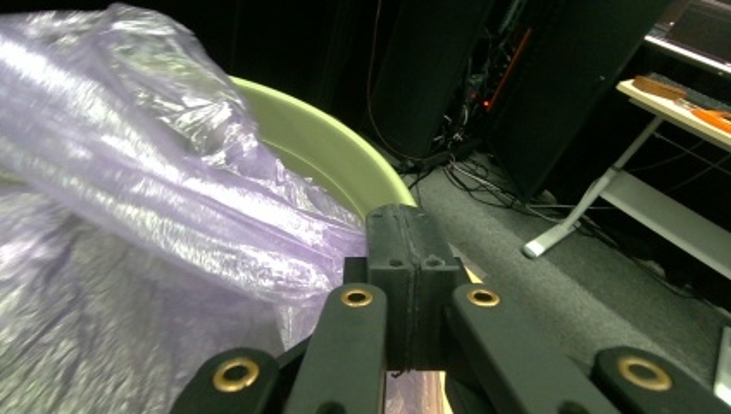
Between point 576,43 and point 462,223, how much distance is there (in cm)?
83.3

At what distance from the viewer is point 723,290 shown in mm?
1636

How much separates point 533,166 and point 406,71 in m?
0.700

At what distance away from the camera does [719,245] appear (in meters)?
1.443

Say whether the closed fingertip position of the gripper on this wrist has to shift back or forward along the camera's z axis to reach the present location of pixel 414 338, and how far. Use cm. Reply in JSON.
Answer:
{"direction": "back", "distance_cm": 3.3}

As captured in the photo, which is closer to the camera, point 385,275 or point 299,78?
point 385,275

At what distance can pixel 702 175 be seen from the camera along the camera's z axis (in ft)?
4.964

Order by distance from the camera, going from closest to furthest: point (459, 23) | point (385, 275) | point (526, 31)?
point (385, 275) → point (459, 23) → point (526, 31)

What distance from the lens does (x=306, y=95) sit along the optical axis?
1637 millimetres

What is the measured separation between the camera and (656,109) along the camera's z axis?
3.676ft

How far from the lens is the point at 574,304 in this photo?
1448 mm

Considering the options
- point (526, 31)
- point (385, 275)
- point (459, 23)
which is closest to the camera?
point (385, 275)

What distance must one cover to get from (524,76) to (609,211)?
763 millimetres

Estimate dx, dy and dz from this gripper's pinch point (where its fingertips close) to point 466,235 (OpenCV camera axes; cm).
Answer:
(42.2, 11.4, 147.7)

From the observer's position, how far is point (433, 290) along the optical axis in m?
0.079

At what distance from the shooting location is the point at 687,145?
151.5 centimetres

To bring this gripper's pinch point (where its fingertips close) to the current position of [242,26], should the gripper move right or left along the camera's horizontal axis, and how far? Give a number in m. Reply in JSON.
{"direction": "left", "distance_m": 0.425}

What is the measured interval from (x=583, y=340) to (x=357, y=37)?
1.411 meters

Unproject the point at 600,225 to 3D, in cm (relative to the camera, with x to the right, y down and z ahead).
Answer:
(116.5, 8.9, 183.8)

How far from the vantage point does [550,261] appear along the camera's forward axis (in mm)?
1608

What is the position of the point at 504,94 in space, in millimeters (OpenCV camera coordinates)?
(706, -572, 1891)

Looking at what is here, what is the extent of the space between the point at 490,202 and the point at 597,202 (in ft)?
1.635

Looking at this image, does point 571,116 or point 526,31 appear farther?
point 526,31

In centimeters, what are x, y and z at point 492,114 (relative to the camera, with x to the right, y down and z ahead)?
(66.9, -48.4, 196.4)

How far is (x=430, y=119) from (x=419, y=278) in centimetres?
158.0

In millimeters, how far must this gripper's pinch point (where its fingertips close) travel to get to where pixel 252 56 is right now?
1437

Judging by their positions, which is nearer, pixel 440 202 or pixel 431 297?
pixel 431 297
